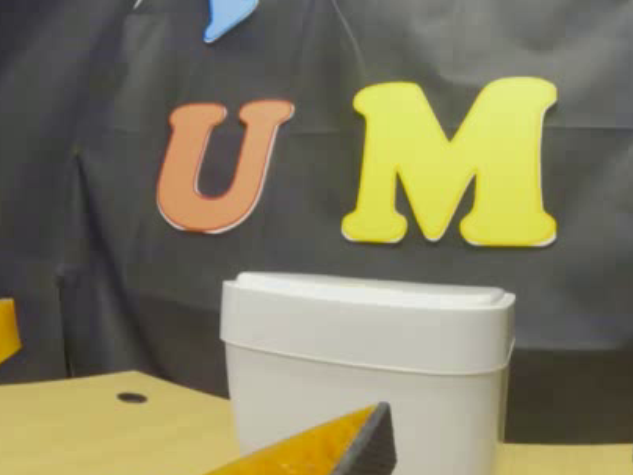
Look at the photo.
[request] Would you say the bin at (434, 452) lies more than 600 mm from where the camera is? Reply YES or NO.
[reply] NO.
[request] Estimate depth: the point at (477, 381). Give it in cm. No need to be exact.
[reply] 29 cm.
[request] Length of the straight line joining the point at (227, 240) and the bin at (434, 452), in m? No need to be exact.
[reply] 0.72 m.
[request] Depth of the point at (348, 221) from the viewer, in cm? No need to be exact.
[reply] 85 cm.
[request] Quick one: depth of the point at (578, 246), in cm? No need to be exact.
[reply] 64 cm.
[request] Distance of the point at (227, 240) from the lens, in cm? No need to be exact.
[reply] 95 cm.
